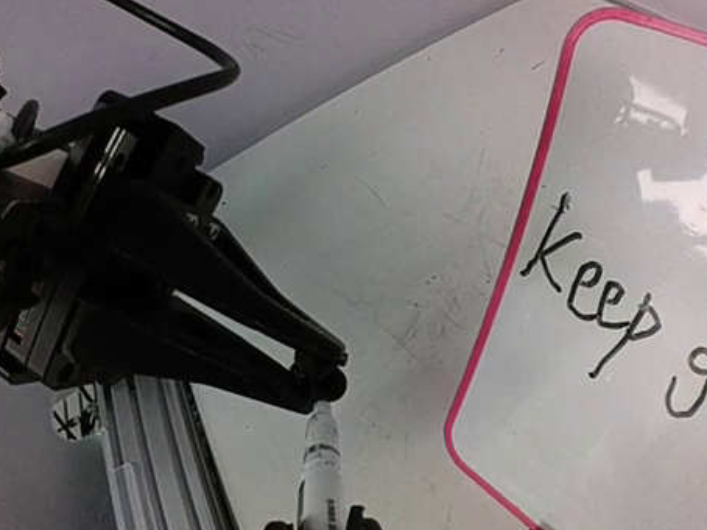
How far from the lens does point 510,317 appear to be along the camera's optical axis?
0.920ft

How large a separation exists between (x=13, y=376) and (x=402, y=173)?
460 mm

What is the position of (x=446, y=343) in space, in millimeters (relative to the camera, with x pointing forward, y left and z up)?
(420, -74, -62)

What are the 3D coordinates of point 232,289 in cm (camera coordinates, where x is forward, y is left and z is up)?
(15.4, 3.5, -0.7)

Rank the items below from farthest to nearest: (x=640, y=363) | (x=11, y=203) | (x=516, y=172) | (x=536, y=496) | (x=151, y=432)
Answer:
(x=516, y=172)
(x=151, y=432)
(x=536, y=496)
(x=640, y=363)
(x=11, y=203)

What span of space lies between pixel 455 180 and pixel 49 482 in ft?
1.667

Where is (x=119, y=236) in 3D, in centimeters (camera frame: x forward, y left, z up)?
(14.4, 6.7, 0.9)

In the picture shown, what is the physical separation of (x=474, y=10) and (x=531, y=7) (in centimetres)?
8.7

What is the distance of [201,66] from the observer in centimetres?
60.9

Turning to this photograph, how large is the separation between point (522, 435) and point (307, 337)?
0.183m

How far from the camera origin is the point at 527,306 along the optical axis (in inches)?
10.69

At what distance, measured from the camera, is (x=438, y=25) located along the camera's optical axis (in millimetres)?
720

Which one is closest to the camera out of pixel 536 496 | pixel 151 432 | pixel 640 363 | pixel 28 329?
pixel 28 329

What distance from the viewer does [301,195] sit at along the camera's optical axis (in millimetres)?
587

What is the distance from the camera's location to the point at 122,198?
14.5 cm

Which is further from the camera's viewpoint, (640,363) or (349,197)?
(349,197)

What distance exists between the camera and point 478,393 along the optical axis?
1.000ft

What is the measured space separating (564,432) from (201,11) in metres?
0.578

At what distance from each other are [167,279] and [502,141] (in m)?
0.463

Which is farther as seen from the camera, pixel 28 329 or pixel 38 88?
pixel 38 88

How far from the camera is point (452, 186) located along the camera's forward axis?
20.51 inches

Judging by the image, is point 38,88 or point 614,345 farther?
point 38,88

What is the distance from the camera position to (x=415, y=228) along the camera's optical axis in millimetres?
503
